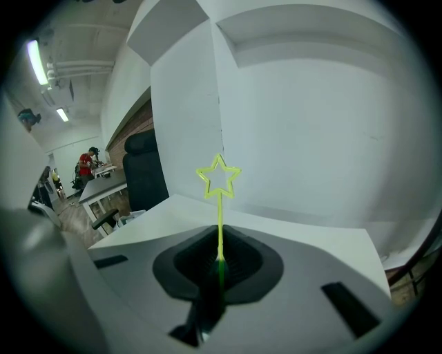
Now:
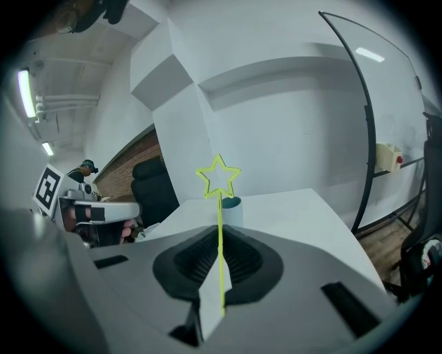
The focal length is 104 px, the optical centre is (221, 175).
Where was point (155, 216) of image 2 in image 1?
[144, 200]
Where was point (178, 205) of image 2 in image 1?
[167, 196]
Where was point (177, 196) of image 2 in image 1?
[167, 184]
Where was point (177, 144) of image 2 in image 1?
[171, 108]
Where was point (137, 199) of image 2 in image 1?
[127, 177]
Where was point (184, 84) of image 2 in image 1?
[195, 21]
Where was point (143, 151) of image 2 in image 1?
[145, 121]
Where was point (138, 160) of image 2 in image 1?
[140, 131]
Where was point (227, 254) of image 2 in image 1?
on the gripper
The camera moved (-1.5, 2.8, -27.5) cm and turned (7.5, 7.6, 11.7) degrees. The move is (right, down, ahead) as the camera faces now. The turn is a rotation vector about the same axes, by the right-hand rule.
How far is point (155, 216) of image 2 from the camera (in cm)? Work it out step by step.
Same point in image 1: (144, 200)
Lens distortion: too large to triangulate
Depth by eye ≈ 85.7 cm
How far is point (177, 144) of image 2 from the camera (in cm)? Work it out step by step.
Same point in image 1: (171, 108)
Lens distortion: too large to triangulate
Depth by eye ≈ 63.2 cm
